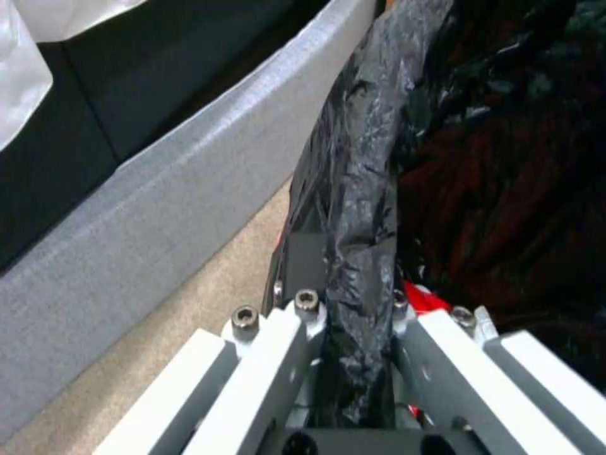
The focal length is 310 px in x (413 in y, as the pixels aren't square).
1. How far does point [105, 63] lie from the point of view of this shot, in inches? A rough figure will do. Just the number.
13
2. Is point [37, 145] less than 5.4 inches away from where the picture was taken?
No.
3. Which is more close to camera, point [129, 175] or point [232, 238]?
point [129, 175]
